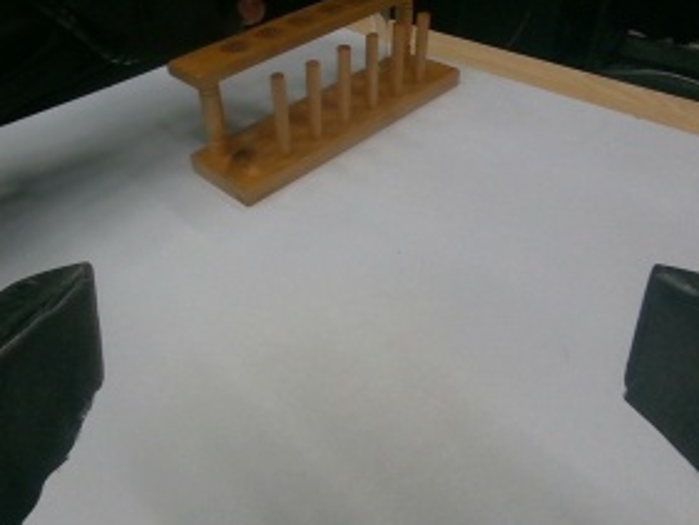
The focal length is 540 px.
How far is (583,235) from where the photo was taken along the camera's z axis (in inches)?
13.21

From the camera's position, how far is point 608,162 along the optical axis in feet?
1.283

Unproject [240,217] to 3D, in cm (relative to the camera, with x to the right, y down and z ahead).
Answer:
(-7.3, -3.0, 35.4)

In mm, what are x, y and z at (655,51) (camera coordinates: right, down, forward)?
(1061, -739, 1952)

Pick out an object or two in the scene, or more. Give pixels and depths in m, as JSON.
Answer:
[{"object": "rack", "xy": [317, 78], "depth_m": 0.363}]

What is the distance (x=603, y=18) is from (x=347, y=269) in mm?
1557

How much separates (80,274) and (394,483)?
0.180 metres

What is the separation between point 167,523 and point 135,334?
0.347 feet

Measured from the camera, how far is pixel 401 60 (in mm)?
430

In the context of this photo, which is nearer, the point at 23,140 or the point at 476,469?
the point at 476,469

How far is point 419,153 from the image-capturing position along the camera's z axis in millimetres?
407

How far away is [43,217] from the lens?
356mm

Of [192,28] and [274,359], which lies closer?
[274,359]

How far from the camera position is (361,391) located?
0.255 meters

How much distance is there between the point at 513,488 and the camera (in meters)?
0.223

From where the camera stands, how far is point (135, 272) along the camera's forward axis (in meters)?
0.316

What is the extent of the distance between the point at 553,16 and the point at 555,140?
1319 millimetres

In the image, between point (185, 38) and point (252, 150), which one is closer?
point (185, 38)
